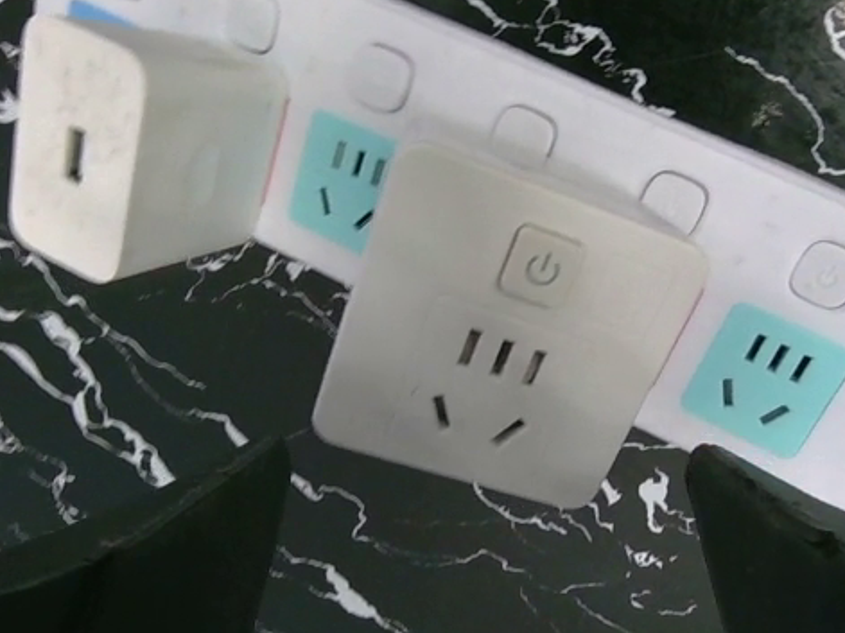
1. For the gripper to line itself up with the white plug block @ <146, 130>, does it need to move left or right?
left
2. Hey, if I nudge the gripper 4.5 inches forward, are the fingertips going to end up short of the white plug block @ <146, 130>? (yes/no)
No.
